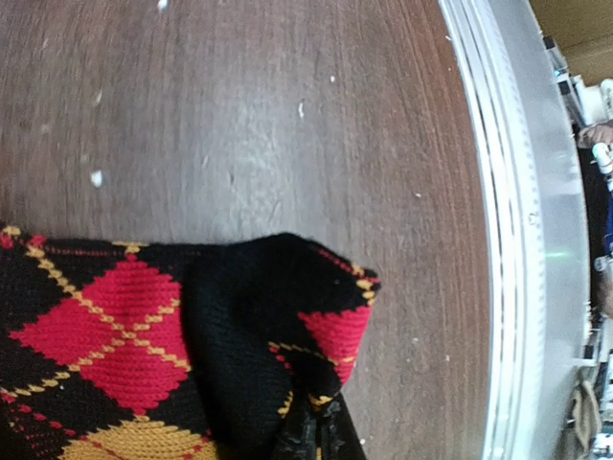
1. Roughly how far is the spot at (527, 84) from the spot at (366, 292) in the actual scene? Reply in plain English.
Best guess: 37.8 cm.
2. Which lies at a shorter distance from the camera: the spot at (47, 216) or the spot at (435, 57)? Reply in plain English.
The spot at (47, 216) is nearer the lens.
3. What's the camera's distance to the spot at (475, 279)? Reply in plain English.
Around 17.0 cm.
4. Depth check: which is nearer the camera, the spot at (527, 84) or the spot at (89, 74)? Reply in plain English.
Closer: the spot at (89, 74)
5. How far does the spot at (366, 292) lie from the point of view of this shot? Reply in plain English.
That's 7.4 cm.
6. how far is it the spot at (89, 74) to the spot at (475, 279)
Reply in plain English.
Close to 19.8 cm.
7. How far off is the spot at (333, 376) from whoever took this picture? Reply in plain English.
Close to 7.4 cm.
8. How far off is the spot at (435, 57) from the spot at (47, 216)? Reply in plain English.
Roughly 20.4 cm.
